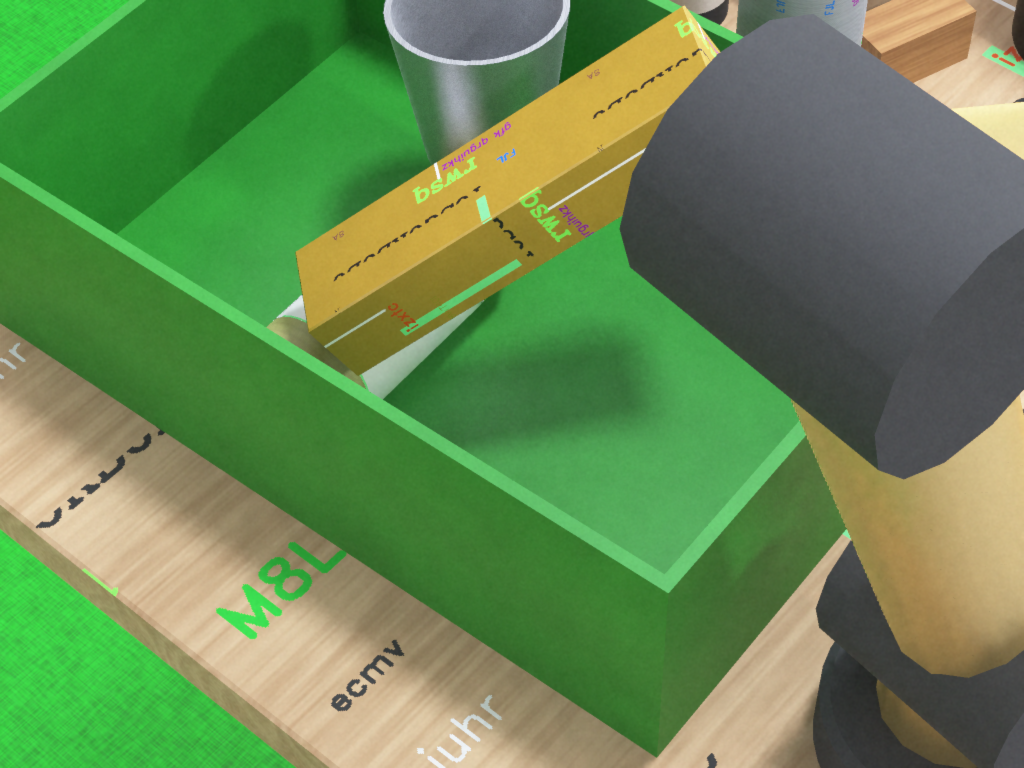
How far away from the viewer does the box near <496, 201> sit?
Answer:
0.874 metres.
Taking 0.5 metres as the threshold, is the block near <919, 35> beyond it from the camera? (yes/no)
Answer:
Yes.
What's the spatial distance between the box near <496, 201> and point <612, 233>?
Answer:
0.189 metres.
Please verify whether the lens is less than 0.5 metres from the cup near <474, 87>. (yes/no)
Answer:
No.
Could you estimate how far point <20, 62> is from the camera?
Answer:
2.190 metres.
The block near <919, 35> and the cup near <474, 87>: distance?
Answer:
0.271 metres.
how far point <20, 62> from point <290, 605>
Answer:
1.387 metres.
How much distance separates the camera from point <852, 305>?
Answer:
0.503 metres.
